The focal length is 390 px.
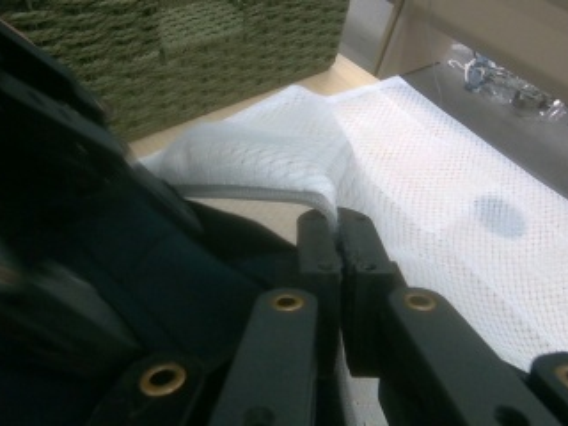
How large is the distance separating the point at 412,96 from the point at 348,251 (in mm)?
409

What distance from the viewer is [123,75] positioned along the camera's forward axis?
285mm

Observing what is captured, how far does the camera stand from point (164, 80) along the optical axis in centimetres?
31.1

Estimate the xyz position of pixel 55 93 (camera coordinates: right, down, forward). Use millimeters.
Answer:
(-95, -50, 163)

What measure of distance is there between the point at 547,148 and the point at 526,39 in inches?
19.54

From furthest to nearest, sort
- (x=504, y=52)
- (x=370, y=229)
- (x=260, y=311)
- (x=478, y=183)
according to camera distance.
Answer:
(x=504, y=52) > (x=478, y=183) > (x=370, y=229) > (x=260, y=311)

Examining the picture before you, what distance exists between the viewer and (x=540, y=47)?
112.4 centimetres

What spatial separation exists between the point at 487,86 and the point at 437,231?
1.717 m

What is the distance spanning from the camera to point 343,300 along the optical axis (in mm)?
84

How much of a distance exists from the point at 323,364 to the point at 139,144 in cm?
29.4

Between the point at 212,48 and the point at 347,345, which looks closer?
the point at 347,345

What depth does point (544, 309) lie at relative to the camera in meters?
0.277

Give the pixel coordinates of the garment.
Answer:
[141, 293]

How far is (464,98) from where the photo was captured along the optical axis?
5.245ft

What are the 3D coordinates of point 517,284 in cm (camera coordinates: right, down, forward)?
(17.9, 5.5, 28.9)

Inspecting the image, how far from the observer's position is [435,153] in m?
0.380

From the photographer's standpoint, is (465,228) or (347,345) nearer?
(347,345)

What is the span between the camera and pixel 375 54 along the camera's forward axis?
1.539 meters
